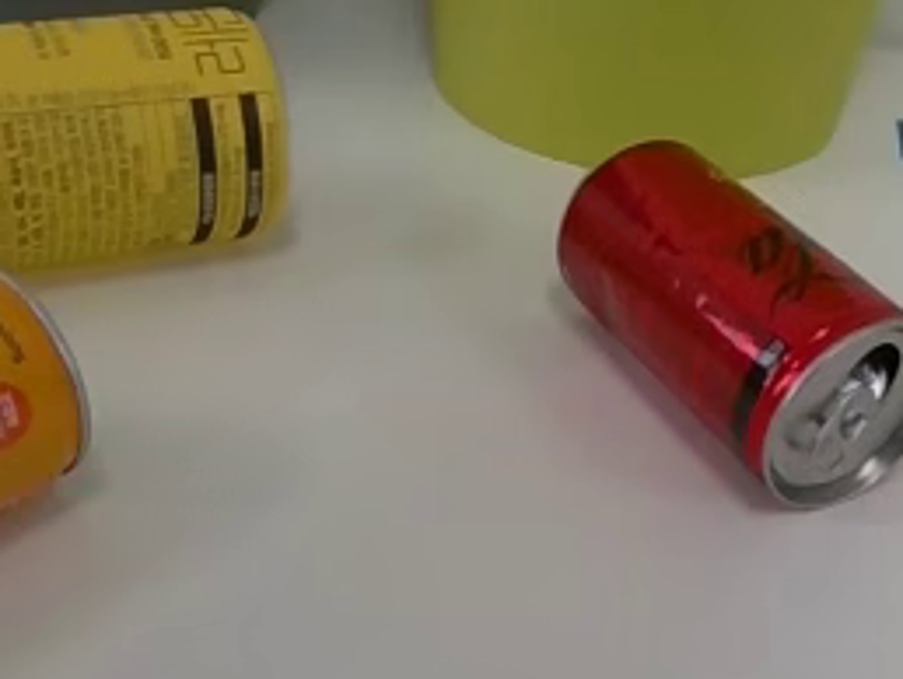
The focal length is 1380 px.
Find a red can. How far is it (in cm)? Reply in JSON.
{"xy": [813, 379], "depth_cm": 31.0}
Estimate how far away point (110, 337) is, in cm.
36.6
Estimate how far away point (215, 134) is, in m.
0.367
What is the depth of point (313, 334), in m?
0.377
